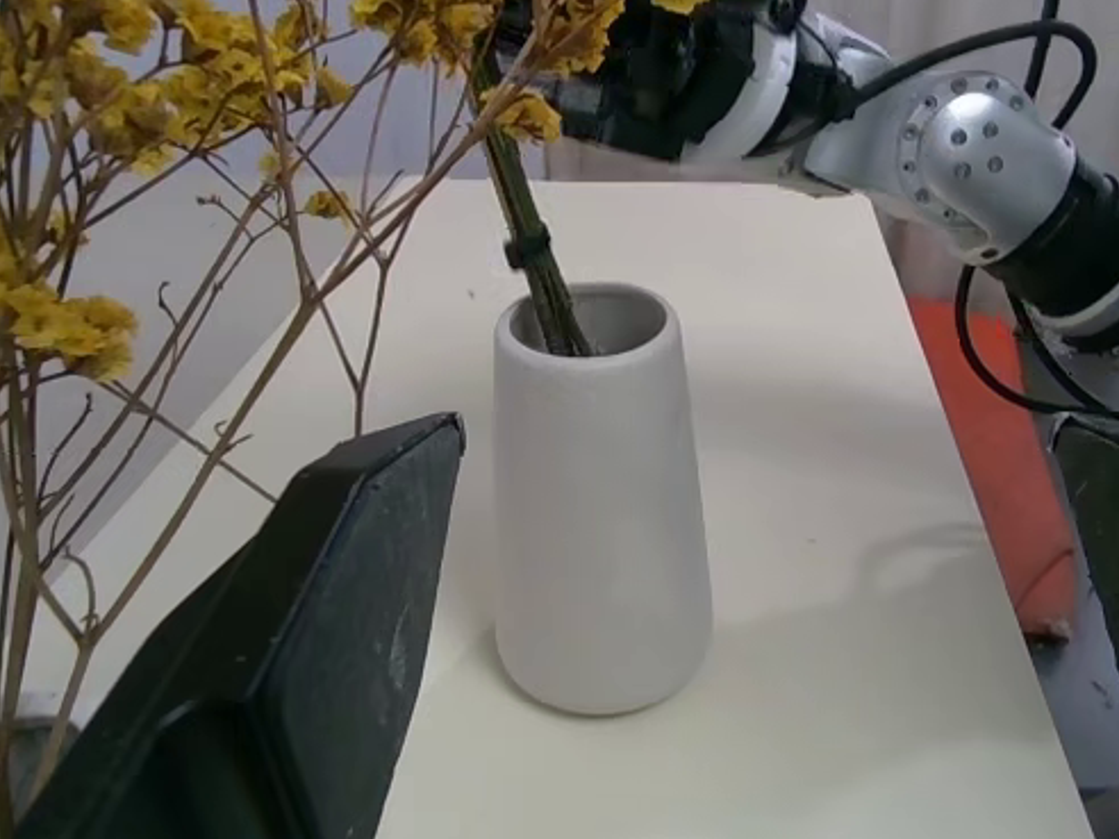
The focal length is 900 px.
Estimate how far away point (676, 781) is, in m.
0.30
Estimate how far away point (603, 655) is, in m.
0.31
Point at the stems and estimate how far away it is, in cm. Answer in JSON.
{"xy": [537, 271], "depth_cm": 27.4}
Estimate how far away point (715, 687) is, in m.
0.33
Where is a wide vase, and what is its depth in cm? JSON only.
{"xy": [599, 501], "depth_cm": 28.5}
